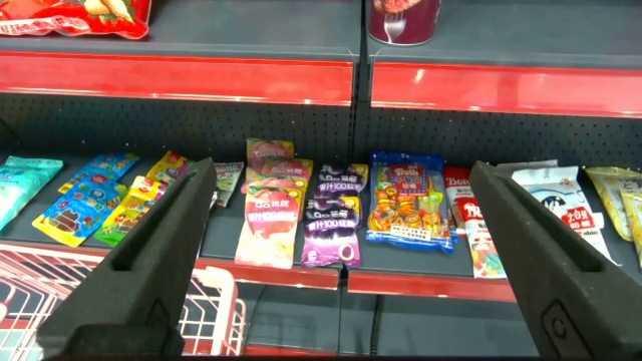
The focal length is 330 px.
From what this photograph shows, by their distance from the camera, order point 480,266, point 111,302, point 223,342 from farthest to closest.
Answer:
point 480,266 > point 223,342 > point 111,302

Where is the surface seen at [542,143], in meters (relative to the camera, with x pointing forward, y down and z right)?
(0.738, -0.094, 0.495)

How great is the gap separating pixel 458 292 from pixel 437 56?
1.489 feet

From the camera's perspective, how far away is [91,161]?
0.825m

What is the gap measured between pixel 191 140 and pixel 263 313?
52.6 centimetres

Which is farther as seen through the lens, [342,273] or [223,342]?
[342,273]

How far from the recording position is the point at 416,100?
35.2 centimetres

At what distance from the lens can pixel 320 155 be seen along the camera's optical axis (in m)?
0.803

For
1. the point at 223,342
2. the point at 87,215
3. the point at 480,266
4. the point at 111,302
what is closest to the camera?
the point at 111,302

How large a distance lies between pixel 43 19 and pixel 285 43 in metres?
0.282

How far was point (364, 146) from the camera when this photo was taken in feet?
2.536

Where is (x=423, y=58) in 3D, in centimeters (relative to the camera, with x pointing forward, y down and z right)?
(32.6, -12.5, 10.2)

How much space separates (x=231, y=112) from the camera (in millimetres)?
750

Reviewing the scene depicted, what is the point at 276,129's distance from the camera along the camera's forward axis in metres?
0.768

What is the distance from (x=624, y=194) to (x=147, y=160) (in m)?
1.097

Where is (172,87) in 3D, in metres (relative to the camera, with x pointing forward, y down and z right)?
(0.379, -0.112, -0.168)

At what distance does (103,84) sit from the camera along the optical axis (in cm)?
39.0

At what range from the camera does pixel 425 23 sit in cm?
33.4

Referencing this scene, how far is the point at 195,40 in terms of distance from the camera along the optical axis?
36.5 centimetres

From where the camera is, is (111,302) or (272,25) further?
(272,25)

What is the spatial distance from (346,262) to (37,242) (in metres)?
0.634

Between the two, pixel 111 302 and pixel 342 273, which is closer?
pixel 111 302

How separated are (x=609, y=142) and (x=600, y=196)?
0.388 feet
